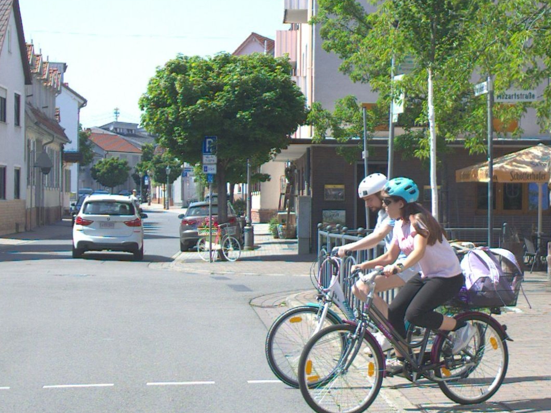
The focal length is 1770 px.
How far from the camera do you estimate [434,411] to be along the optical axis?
11.5m

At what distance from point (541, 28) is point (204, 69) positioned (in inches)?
679

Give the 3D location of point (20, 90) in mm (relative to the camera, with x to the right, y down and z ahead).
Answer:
(-9345, -4218, 64933)

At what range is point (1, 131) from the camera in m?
62.0

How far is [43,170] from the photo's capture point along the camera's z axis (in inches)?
2804

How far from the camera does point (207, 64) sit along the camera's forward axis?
43318 millimetres

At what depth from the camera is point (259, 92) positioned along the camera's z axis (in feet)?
138

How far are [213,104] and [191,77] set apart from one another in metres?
1.17

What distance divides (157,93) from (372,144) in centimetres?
597

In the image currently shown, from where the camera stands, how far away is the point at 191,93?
42.6 meters

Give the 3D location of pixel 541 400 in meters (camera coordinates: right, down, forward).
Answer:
(1.76, 1.28, 11.77)

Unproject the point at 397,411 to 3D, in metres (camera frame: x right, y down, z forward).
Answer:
(0.78, 1.30, 11.33)

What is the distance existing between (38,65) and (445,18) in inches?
1983

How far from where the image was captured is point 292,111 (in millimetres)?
41847

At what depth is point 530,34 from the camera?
2673 centimetres

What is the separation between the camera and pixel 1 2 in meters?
65.3

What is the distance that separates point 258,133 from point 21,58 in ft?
76.9
